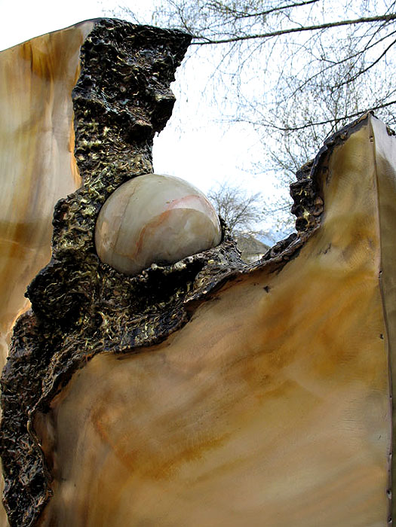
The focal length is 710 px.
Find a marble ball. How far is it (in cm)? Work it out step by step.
Pixel: (154, 223)
Opposite edges: (95, 237), (214, 210)
Apparent span = sqrt((214 - 95)**2 + (237 - 210)**2) = 122 px
True span ~ 19.5 cm
Depth = focal length * true span / apparent span = 710 * 19.5 / 122 = 113.5 cm
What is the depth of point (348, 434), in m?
0.927
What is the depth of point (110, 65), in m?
1.307
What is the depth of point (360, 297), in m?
0.918
